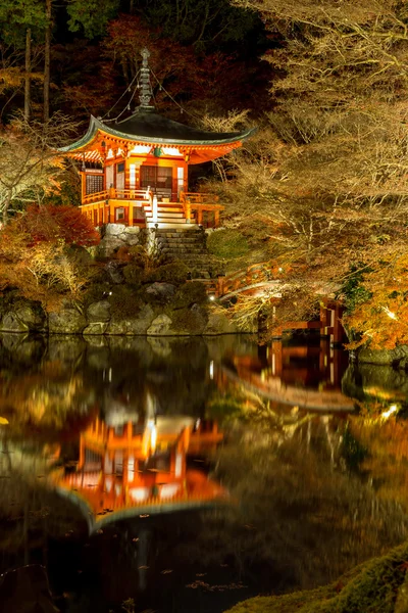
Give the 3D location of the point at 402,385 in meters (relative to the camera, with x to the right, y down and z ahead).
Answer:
(4.22, 1.68, 14.23)

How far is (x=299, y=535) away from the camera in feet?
20.2

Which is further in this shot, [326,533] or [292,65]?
[292,65]

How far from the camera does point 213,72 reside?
1254 inches

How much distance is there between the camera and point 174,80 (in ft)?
111

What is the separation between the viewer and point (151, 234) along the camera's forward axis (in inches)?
960

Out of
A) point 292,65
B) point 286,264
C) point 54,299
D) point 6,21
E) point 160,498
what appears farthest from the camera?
point 6,21

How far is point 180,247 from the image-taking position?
24.5 m

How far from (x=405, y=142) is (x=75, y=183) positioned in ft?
66.2

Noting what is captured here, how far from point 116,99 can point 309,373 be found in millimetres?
22314

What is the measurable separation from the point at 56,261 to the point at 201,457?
14525mm

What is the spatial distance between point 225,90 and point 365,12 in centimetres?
2158

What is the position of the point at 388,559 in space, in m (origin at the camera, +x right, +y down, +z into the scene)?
(0.72, 0.99, 2.63)

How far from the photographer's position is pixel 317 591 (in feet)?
11.5

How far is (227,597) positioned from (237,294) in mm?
16184

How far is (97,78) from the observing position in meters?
32.9

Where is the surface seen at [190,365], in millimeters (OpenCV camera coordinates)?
(-339, 1443, 16469)

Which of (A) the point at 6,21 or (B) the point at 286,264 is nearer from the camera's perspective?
(B) the point at 286,264

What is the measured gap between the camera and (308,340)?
2319cm

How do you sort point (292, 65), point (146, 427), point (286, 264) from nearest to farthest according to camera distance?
point (146, 427), point (292, 65), point (286, 264)

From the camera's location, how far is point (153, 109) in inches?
1110

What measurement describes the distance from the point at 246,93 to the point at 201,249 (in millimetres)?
11536

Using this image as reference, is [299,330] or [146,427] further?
[299,330]
